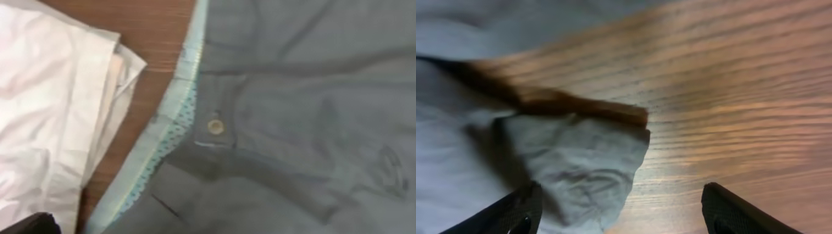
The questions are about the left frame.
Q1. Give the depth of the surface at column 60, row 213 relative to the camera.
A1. 36 centimeters from the camera.

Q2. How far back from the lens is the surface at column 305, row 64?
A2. Depth: 39 centimeters.

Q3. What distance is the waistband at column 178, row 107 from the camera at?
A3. About 40 centimeters.

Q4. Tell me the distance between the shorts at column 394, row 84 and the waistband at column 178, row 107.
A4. Roughly 22 centimeters.

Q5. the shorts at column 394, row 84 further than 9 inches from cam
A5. Yes.

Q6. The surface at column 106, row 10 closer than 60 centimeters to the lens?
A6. Yes.

